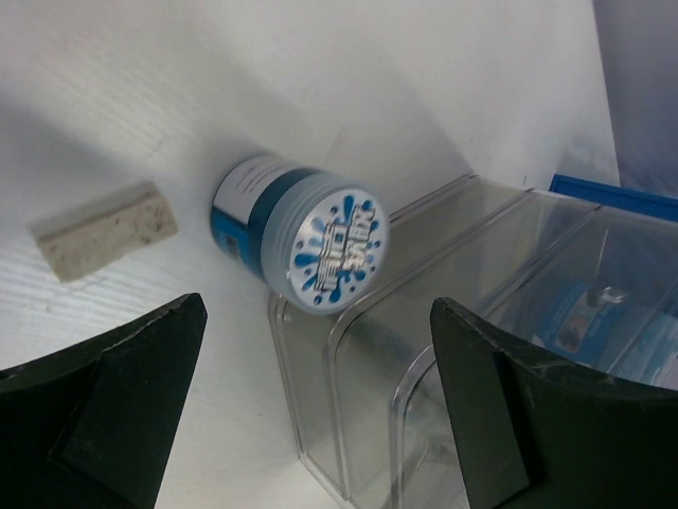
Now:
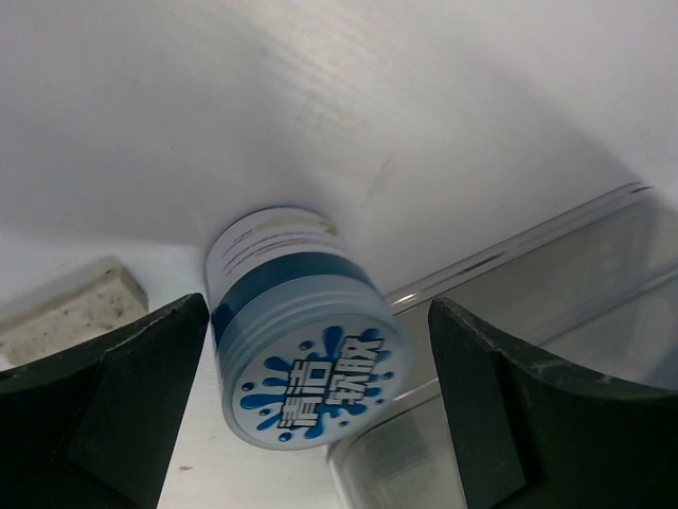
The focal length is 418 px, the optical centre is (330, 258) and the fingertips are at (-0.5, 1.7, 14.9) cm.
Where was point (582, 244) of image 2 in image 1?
[448, 210]
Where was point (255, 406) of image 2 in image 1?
[302, 265]
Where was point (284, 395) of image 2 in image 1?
[319, 256]
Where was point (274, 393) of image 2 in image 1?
[314, 254]
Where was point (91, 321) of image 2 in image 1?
[135, 233]
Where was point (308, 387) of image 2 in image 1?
[333, 251]
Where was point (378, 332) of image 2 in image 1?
[371, 203]
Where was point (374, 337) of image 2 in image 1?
[369, 208]
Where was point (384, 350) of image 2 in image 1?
[374, 220]
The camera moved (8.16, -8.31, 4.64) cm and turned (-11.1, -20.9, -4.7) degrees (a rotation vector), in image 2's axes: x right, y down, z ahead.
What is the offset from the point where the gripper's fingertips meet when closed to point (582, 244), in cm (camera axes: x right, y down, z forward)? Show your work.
Same point in image 1: (448, 210)
Lens distortion: small
Corrected for the turn = (448, 210) rotated by (11.1, 20.9, 4.7) degrees = (661, 125)
Disparity in y = 125 − 244 = -119 px
Pixels from centre = 125 − 258 = -133 px
Depth = (focal length × move down − pixels from centre × move ahead) ÷ disparity = (418 × (-8.31) − (-133) × 4.64) ÷ (-119) = (-3473.58 − (-617.12)) ÷ (-119) = -2856.46 ÷ (-119) = 24.0 cm
Right of the camera ≈ 14.7 cm
Down from the camera ≈ -0.8 cm
Offset = (right, down, depth) − fingertips = (14.7, -0.8, 24.0) − (-0.5, 1.7, 14.9) = (15.2, -2.5, 9.1) cm
Between the fingers? no
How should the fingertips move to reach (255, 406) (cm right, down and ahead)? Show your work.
Same point in image 1: (302, 265)
Lens distortion: small
Corrected for the turn = (302, 265) rotated by (11.1, 20.9, 4.7) degrees = (463, 185)
Disparity in y = 185 − 406 = -221 px
Pixels from centre = 185 − 258 = -73 px
Depth = (focal length × move down − pixels from centre × move ahead) ÷ disparity = (418 × (-8.31) − (-73) × 4.64) ÷ (-221) = (-3473.58 − (-338.72)) ÷ (-221) = -3134.86 ÷ (-221) = 14.2 cm
Right of the camera = (x − centre x) × depth ÷ focal length = (255 − 330) × 14.2 ÷ 418 = -2.5 cm
Down from the camera = (y − centre y) × depth ÷ focal length = (406 − 258) × 14.2 ÷ 418 = 5.0 cm
Offset = (right, down, depth) − fingertips = (-2.5, 5.0, 14.2) − (-0.5, 1.7, 14.9) = (-2.0, 3.3, -0.7) cm
Between the fingers? maybe
